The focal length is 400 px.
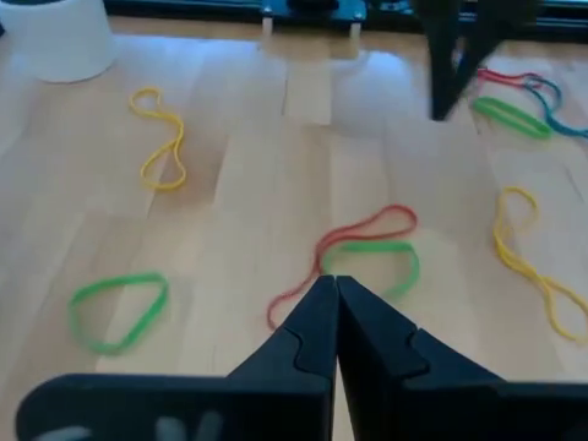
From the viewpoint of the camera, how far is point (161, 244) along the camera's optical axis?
0.28 meters

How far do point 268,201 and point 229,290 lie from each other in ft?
0.27

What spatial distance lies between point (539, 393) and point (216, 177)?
1.021ft

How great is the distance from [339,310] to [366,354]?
1.4cm

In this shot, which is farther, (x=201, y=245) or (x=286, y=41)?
(x=286, y=41)

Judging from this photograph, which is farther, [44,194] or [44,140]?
[44,140]

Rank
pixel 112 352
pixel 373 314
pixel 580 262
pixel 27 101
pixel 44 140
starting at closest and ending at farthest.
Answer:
1. pixel 373 314
2. pixel 112 352
3. pixel 580 262
4. pixel 44 140
5. pixel 27 101

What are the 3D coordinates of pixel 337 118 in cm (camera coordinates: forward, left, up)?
(38.6, -4.2, 9.9)

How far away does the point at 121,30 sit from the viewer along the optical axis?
473mm

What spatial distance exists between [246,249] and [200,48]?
285 mm

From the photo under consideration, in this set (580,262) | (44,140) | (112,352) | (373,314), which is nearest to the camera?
(373,314)

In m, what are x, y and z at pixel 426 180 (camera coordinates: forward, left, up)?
(0.339, -0.112, 0.034)

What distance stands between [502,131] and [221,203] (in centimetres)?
27.9

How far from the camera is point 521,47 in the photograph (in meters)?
0.49

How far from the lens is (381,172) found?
34.3cm

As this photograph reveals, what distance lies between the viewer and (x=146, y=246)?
0.28 meters

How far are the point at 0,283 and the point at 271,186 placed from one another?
0.664ft

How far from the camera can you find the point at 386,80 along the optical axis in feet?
1.42

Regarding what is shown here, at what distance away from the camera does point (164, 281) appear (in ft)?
0.87

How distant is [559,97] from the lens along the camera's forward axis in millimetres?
426

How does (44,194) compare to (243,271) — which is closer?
(243,271)

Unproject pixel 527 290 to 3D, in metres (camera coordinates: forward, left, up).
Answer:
(0.277, -0.162, -0.049)

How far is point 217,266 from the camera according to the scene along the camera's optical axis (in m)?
0.28
